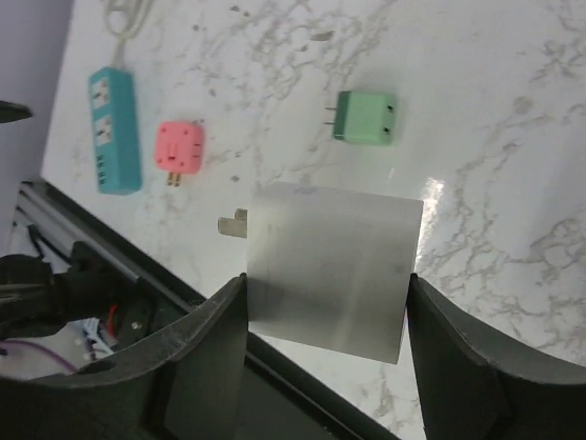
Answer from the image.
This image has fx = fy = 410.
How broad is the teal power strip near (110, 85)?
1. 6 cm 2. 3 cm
1.
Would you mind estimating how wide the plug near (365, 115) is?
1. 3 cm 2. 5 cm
2.
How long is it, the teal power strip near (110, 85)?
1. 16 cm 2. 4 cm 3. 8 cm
1.
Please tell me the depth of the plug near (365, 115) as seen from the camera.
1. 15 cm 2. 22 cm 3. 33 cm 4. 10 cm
3.
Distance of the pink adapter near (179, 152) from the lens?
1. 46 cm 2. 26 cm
1.
